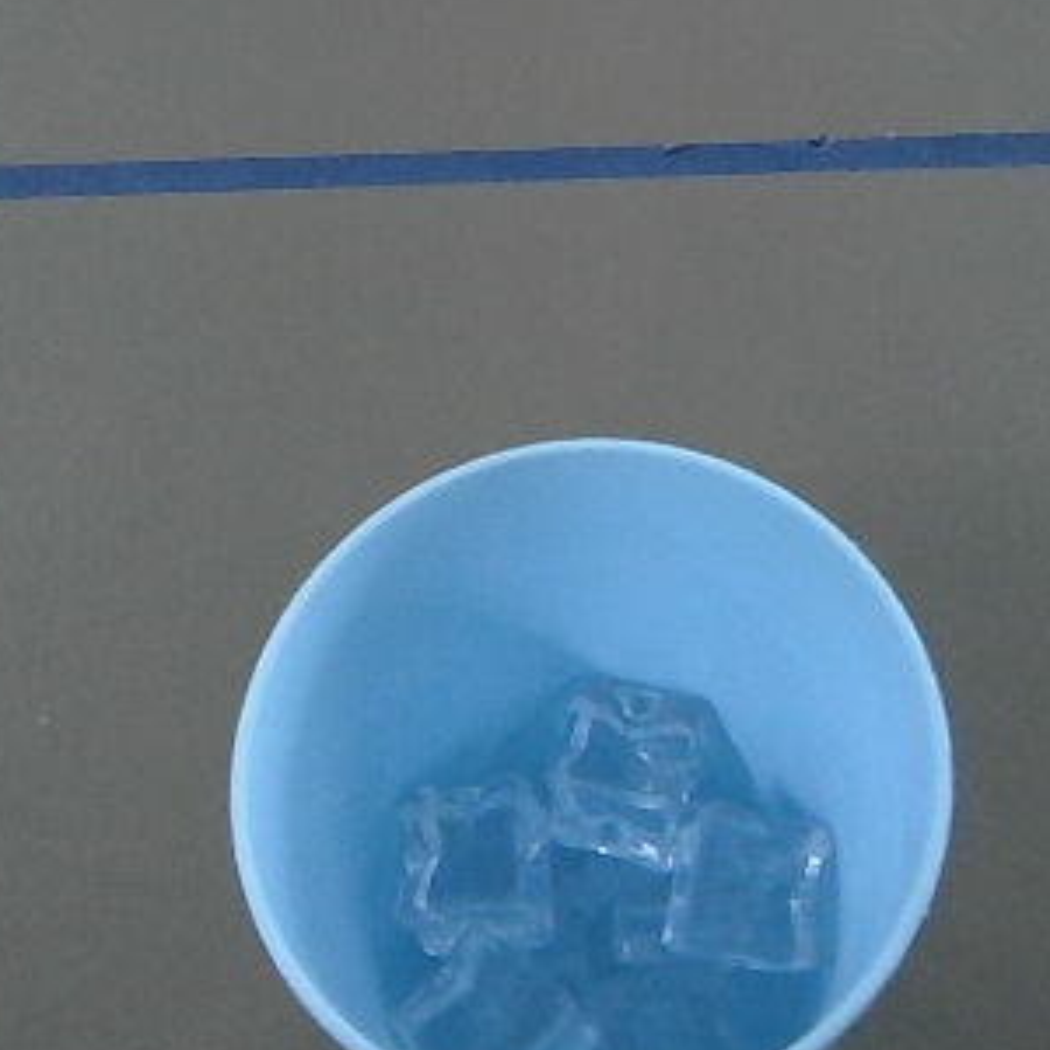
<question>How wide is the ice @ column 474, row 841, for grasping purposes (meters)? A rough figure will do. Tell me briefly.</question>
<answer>Measured across, the ice @ column 474, row 841 comes to 0.02 metres.</answer>
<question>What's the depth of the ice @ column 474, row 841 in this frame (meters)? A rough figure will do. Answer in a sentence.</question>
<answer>The distance between the lens and the ice @ column 474, row 841 is 0.22 metres.</answer>
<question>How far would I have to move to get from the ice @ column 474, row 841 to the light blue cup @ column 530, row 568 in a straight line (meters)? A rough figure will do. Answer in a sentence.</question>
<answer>The 3D distance between the ice @ column 474, row 841 and the light blue cup @ column 530, row 568 comes to 0.04 metres.</answer>
